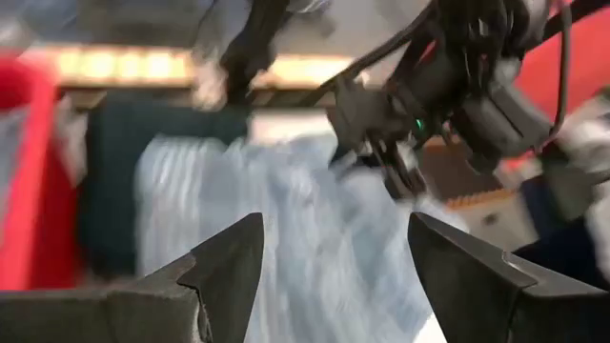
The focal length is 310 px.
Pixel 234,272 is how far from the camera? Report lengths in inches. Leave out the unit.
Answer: 2.9
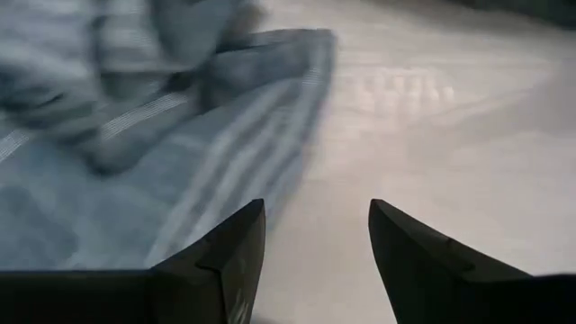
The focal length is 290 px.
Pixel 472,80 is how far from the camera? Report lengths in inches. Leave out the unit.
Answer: 8.4
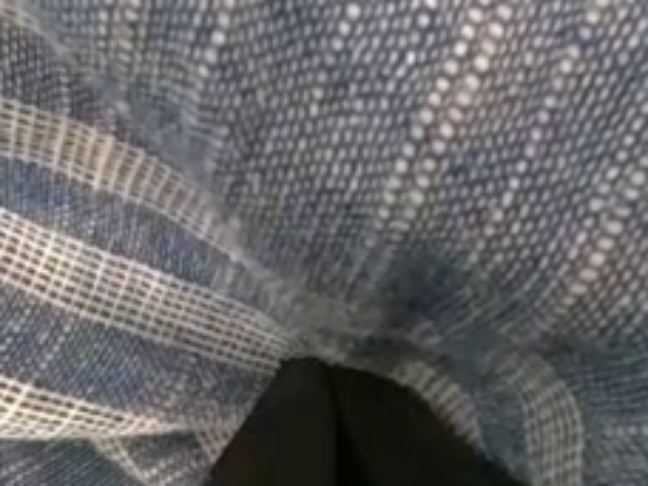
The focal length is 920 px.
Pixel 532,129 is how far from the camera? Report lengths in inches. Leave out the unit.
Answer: 2.9
